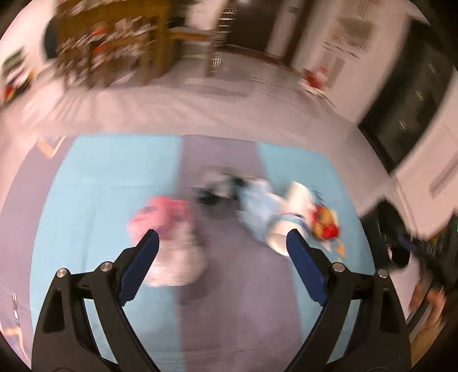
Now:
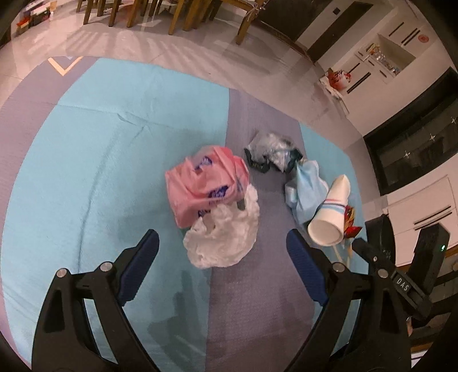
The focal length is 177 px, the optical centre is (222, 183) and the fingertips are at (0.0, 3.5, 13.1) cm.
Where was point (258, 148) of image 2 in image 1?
[201, 186]
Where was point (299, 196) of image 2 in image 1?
[247, 217]
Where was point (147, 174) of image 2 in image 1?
[119, 227]
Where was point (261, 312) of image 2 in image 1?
[231, 322]
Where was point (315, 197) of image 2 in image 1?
[264, 213]
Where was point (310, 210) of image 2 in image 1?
[262, 226]
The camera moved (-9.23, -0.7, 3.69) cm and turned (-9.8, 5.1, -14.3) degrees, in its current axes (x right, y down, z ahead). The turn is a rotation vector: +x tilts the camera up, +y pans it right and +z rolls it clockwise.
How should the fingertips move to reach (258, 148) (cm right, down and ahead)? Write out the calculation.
Same point in image 1: (201, 186)
Lens distortion: small
With the camera's turn undone = (201, 186) rotated by (9.8, -5.1, 14.3) degrees = (188, 148)
Disparity in x = 188 - 258 = -70 px
Pixels from centre = 188 - 222 = -34 px
Depth = (focal length * move right - pixels from centre * move ahead) / disparity = (177 * (-9.23) - (-34) * 3.69) / (-70) = (-1633.71 - (-125.46)) / (-70) = -1508.25 / (-70) = 21.5 cm
Right of the camera ~ 4.5 cm
Down from the camera ~ -4.4 cm
From the fingertips = (right, down, depth) - fingertips = (4.5, -4.4, 21.5) - (0.0, 3.5, 13.1) = (4.5, -7.9, 8.4) cm
Would the fingertips close on that exact spot? no
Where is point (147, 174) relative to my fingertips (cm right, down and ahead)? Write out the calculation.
Same point in image 1: (119, 227)
Lens distortion: too large to triangulate
Depth ~ 17.3 cm
Right of the camera ~ -7.9 cm
Down from the camera ~ -0.9 cm
From the fingertips = (right, down, depth) - fingertips = (-7.9, -0.9, 17.3) - (0.0, 3.5, 13.1) = (-7.9, -4.4, 4.2) cm
Would the fingertips close on that exact spot? no
